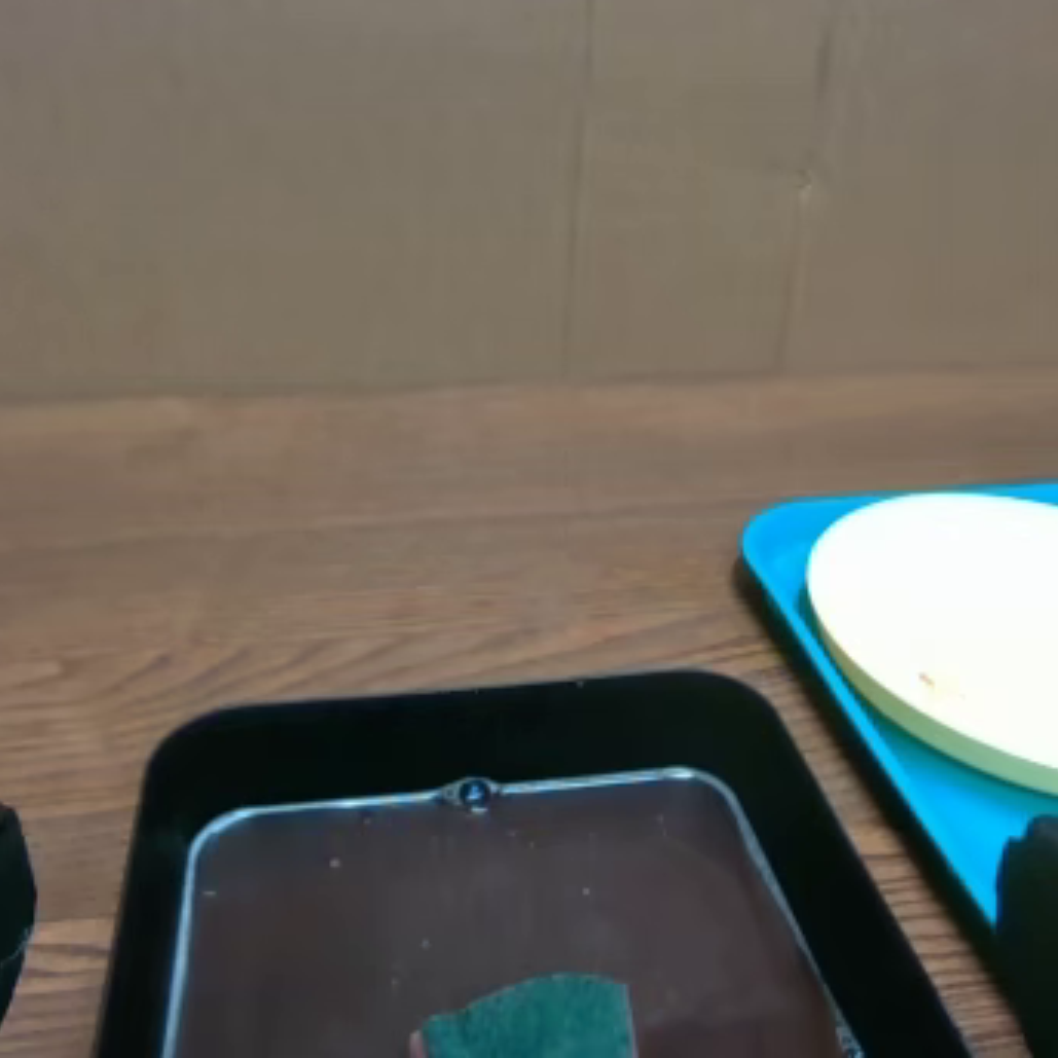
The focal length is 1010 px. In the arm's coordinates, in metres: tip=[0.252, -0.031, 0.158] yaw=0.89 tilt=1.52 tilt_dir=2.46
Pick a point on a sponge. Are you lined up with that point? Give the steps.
Sponge: at (525, 1013)
Where the gripper would land if it went straight down: below the picture
Gap right in the picture ≈ 0.009 m
Gap up in the picture ≈ 0.079 m
Picture right, in the arm's axes = (cos(yaw), sin(yaw)) = (cos(0.89), sin(0.89)) = (0.629, 0.777)
Picture up, in the arm's axes = (-sin(yaw), cos(yaw)) = (-0.777, 0.629)
Move = gap right · picture right + gap up · picture up = 0.009 · (0.629, 0.777) + 0.079 · (-0.777, 0.629) = (-0.056, 0.057) m
New position = tip + move = (0.252, -0.031) + (-0.056, 0.057) = (0.196, 0.026) m
Length of the move = √((-0.056)² + 0.057²) = 0.080 m
Lined up (within 0.02 m)? 0.080 ≥ 0.02, so no
